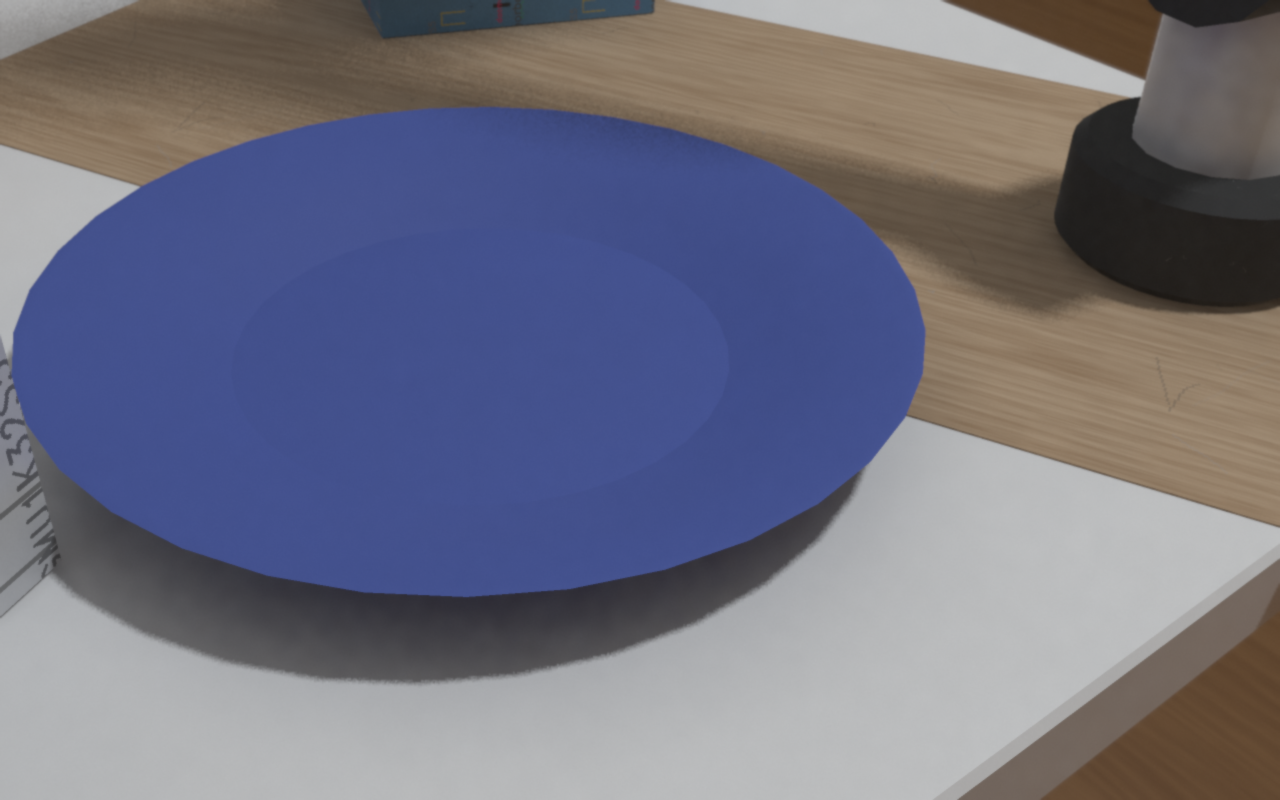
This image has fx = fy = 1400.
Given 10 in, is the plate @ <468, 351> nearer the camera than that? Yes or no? No
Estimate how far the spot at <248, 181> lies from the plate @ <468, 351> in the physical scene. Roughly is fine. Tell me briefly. Measured in 3D, the distance from the plate @ <468, 351> to the spot at <248, 181> is 4 in.
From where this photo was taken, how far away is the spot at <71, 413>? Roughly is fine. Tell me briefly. The distance between the lens and the spot at <71, 413> is 12 in.
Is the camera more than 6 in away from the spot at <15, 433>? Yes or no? Yes
